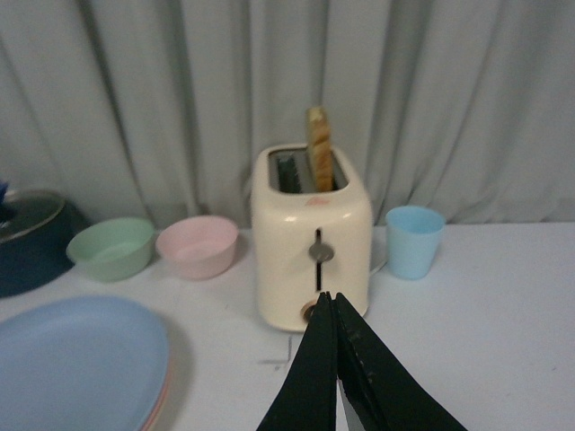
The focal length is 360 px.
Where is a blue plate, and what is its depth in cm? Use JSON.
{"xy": [84, 359], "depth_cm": 39.3}
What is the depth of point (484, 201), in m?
0.585
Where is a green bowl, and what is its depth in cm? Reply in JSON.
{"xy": [110, 250], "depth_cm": 57.6}
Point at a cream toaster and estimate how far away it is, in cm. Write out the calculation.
Pixel: (312, 235)
Endpoints: (254, 240), (371, 232)
Apparent size = √((371 − 254)² + (240 − 232)²) = 117 px
Physical size ≈ 12.1 cm
Distance = focal length × physical size ÷ apparent size = 360 × 12.1 ÷ 117 = 37.2 cm
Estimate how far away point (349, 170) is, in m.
0.424
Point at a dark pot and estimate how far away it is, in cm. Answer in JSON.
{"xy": [37, 233], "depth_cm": 48.9}
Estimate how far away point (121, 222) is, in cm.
58.4
